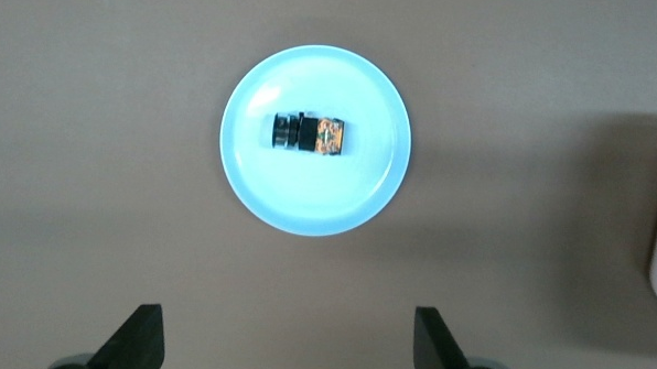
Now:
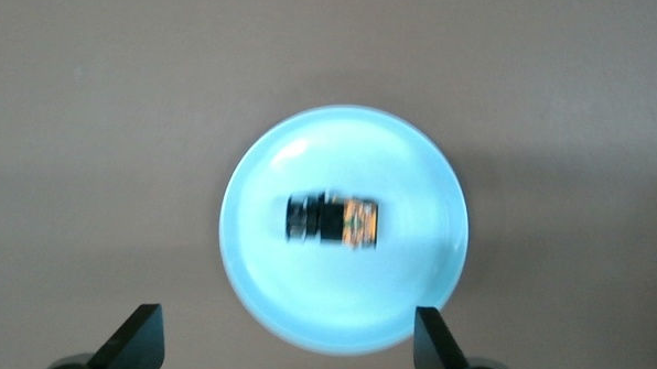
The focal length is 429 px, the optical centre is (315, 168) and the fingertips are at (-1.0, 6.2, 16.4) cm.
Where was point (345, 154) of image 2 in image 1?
[321, 84]
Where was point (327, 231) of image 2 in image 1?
[304, 143]
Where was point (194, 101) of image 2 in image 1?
[202, 34]
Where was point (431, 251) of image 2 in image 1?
[382, 161]
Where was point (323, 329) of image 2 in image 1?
[297, 218]
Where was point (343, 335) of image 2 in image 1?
[312, 222]
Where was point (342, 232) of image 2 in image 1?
[315, 142]
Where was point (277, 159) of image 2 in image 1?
[267, 84]
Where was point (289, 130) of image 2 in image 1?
[278, 62]
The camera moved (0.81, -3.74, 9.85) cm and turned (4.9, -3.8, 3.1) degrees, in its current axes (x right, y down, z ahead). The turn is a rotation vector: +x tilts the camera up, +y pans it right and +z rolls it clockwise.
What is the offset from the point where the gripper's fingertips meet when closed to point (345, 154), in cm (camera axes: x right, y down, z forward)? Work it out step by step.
In image 1: (321, 84)
Lens distortion: small
Without the rotation = (321, 84) rotated by (-4.9, 3.8, -3.1) degrees = (346, 120)
Parallax in y = 120 - 154 = -34 px
Pixels from centre = 120 - 168 = -48 px
Depth = (focal length * move down - pixels from centre * move ahead) / parallax = (429 * (-3.74) - (-48) * 9.85) / (-34) = (-1604.46 - (-472.8)) / (-34) = -1131.66 / (-34) = 33.3 cm
Right of the camera = (x - centre x) * depth / focal length = (345 - 315) * 33.3 / 429 = 2.3 cm
Down from the camera = (y - centre y) * depth / focal length = (154 - 168) * 33.3 / 429 = -1.1 cm
From the fingertips = (right, down, depth) - fingertips = (2.3, -1.1, 33.3) - (-1.0, 6.2, 16.4) = (3.3, -7.3, 16.9) cm
Between the fingers? no
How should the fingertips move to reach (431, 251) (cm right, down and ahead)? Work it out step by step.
In image 1: (382, 161)
Lens distortion: small
Without the rotation = (382, 161) rotated by (-4.9, 3.8, -3.1) degrees = (412, 193)
Parallax in y = 193 - 251 = -58 px
Pixels from centre = 193 - 168 = 25 px
Depth = (focal length * move down - pixels from centre * move ahead) / parallax = (429 * (-3.74) - 25 * 9.85) / (-58) = (-1604.46 - 246.25) / (-58) = -1850.71 / (-58) = 31.9 cm
Right of the camera = (x - centre x) * depth / focal length = (431 - 315) * 31.9 / 429 = 8.6 cm
Down from the camera = (y - centre y) * depth / focal length = (251 - 168) * 31.9 / 429 = 6.2 cm
From the fingertips = (right, down, depth) - fingertips = (8.6, 6.2, 31.9) - (-1.0, 6.2, 16.4) = (9.6, 0.0, 15.5) cm
Between the fingers? no
